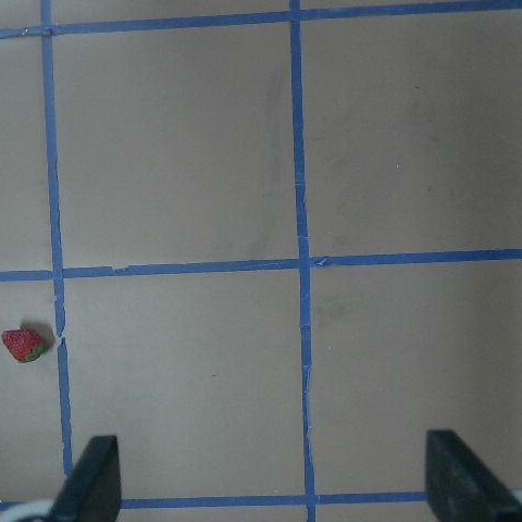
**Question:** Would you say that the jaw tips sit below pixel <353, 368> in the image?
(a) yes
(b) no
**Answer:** a

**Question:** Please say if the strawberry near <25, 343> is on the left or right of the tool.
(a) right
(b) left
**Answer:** b

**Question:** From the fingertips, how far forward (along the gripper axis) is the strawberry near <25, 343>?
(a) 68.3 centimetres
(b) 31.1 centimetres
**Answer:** b

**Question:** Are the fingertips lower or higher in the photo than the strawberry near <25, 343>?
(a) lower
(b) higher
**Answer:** a

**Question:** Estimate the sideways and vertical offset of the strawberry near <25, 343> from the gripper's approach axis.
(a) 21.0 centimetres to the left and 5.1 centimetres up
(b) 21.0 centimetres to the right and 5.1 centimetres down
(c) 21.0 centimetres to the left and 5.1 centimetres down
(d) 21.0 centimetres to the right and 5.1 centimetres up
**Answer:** c

